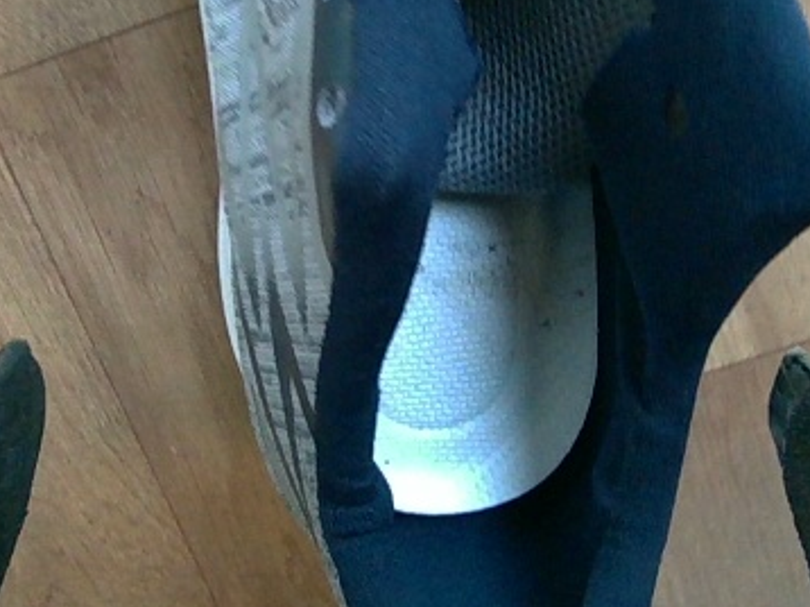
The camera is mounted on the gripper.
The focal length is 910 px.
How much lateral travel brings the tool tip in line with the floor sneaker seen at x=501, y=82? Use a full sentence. To be in line with the floor sneaker seen at x=501, y=82, the fingertips should slide 2.2cm to the right.
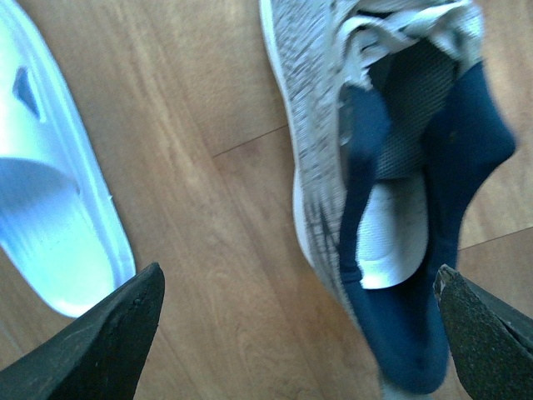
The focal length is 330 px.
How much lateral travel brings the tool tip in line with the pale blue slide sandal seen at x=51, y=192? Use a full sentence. To be in line with the pale blue slide sandal seen at x=51, y=192, the fingertips should slide 15.6cm to the left.
